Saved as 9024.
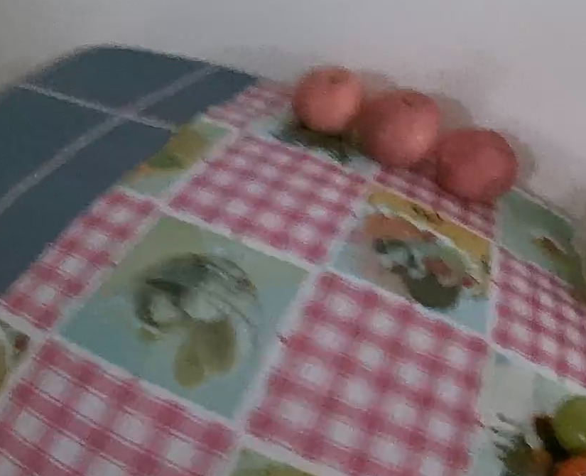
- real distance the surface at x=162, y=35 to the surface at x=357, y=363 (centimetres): 50.1
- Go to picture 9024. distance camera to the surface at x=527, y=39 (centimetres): 37.5
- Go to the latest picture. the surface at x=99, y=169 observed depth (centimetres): 33.1
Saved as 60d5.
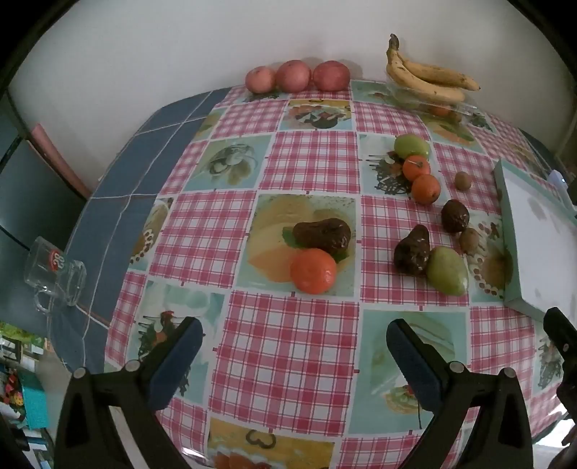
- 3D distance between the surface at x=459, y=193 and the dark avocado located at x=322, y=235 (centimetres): 20.9
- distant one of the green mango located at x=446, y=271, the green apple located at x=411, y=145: green apple
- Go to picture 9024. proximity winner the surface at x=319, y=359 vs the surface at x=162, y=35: surface at x=319, y=359
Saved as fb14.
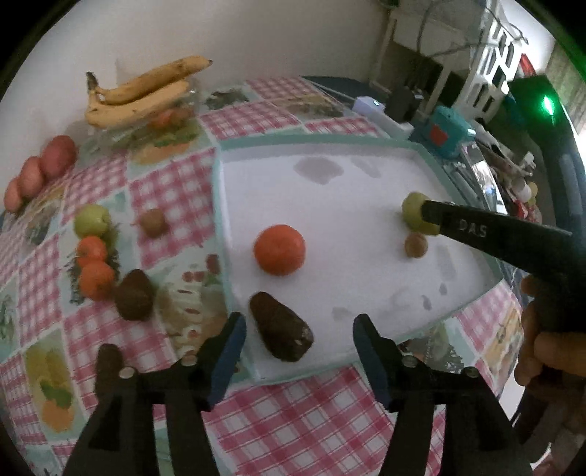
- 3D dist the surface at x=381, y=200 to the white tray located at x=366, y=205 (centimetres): 2.4
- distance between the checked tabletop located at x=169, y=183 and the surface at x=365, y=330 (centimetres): 24.1
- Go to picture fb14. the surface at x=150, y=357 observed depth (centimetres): 13.9
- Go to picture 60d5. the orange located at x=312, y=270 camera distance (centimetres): 18.2
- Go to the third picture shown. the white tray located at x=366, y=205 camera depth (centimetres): 23.3
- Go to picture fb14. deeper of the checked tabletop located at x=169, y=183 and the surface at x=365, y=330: checked tabletop located at x=169, y=183
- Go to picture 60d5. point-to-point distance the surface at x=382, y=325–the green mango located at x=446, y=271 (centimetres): 7.5
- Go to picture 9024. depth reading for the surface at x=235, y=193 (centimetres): 32.8
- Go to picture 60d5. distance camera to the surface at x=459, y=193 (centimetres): 22.5
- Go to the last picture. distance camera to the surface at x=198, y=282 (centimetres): 17.4
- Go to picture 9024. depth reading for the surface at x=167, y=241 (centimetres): 28.3
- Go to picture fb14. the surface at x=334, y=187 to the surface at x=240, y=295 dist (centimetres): 15.2
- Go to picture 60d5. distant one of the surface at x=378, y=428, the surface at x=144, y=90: surface at x=144, y=90
